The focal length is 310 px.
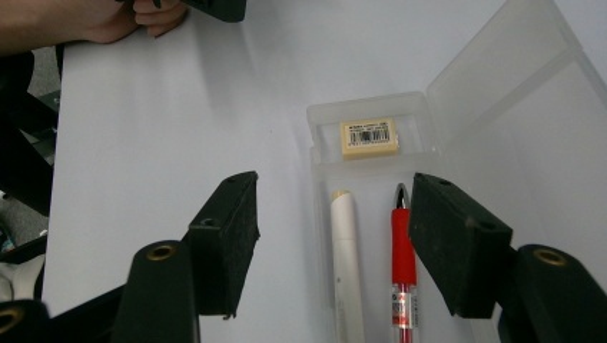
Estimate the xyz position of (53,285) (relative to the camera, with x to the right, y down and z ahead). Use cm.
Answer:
(-15.1, 6.9, 18.7)

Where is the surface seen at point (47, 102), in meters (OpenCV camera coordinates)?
(-1.085, -0.295, 1.314)

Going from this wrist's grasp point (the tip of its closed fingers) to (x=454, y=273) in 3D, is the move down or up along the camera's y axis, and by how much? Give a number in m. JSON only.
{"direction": "down", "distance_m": 0.018}

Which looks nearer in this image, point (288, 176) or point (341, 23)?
point (288, 176)

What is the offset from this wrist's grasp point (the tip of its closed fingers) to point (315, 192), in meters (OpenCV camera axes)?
(-0.001, 0.006, 0.074)

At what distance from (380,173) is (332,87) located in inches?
2.94

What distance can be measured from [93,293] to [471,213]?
20.5 cm

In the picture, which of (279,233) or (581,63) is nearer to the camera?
(581,63)

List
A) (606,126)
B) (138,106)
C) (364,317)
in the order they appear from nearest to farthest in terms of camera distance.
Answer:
(606,126)
(364,317)
(138,106)

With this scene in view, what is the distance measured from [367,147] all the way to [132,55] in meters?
0.225

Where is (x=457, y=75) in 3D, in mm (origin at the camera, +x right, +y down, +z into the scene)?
(80, -50, 161)

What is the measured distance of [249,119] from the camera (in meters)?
0.220

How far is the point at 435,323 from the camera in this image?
0.491 feet

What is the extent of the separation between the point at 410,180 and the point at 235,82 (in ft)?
0.484

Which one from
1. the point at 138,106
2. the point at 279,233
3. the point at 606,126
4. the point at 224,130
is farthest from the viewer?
the point at 138,106

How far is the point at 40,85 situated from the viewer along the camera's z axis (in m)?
1.399

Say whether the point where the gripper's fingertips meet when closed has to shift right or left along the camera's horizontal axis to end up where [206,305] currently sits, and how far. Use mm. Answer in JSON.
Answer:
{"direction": "left", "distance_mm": 32}

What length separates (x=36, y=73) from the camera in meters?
1.439

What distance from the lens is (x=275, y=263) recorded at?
173mm

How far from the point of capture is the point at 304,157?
201mm

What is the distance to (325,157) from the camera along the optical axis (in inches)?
7.80

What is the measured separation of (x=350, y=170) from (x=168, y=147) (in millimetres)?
128

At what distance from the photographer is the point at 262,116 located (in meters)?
0.220

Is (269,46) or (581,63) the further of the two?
(269,46)

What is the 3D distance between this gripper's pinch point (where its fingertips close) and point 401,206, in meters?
0.073

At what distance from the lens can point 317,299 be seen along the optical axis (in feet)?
0.532

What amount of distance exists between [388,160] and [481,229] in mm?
126
